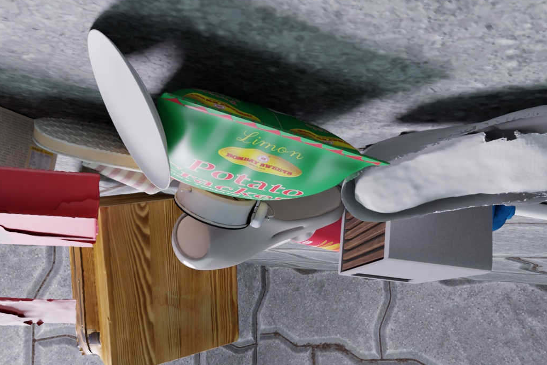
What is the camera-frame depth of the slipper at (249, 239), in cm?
67.3
